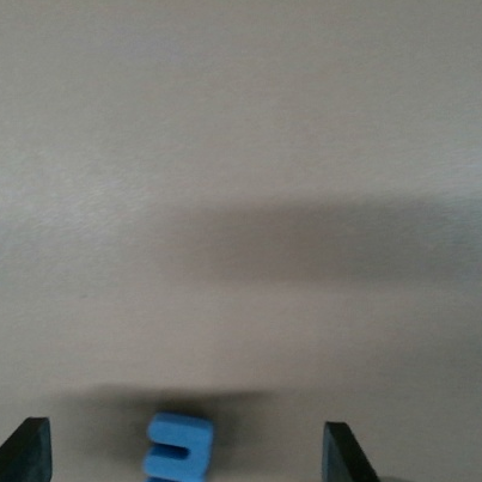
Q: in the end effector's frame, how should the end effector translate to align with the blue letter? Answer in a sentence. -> To line the gripper up with the blue letter, it should move 5 millimeters left and 13 millimeters down.
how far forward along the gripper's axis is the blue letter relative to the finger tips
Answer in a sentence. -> The approach depth from the fingertips to the blue letter is about 12 millimeters.
